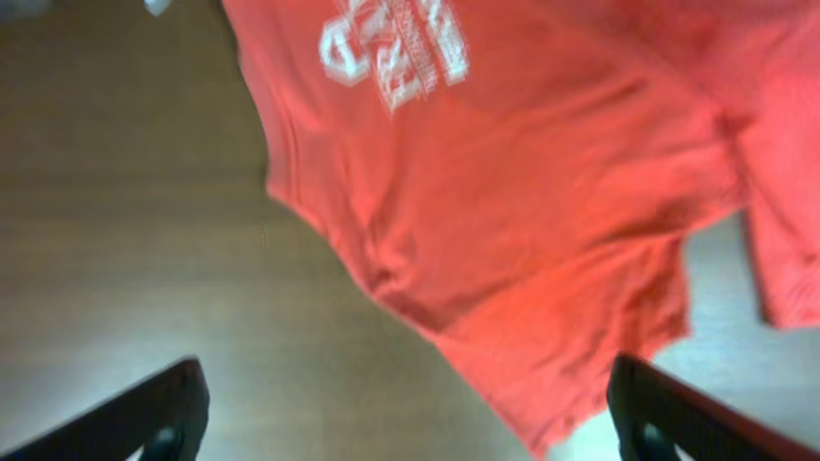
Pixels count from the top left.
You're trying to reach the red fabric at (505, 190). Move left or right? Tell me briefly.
Right, that's it.
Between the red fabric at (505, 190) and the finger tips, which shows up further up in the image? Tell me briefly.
In the image, the red fabric at (505, 190) appears further up.
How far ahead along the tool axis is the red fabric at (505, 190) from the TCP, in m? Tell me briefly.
Roughly 0.232 meters.
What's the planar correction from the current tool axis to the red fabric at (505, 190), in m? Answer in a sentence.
Go 0.073 meters right and 0.041 meters down.
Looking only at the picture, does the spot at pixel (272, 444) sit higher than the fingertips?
No.
